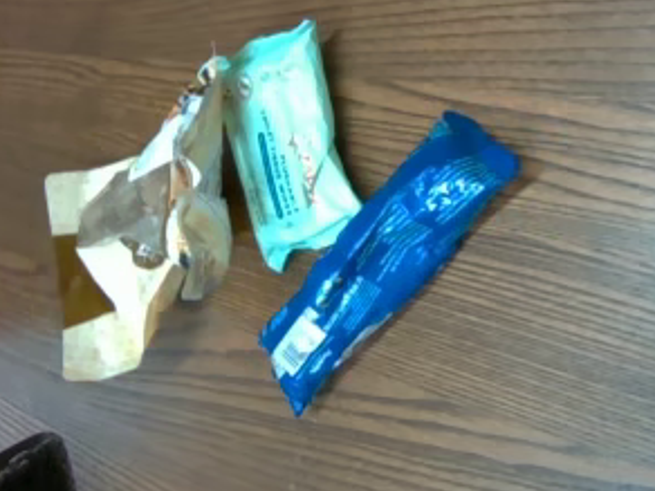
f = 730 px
1. If the blue packet at [402, 236] started tipping sideways toward the green packet at [301, 200], which side of the blue packet at [402, 236], right or left as the camera sees it, would need a brace?
left
2. With a horizontal ruler's zero at the left edge of the photo, which has the larger reading, the blue packet at [402, 236] or the green packet at [301, 200]?
the blue packet
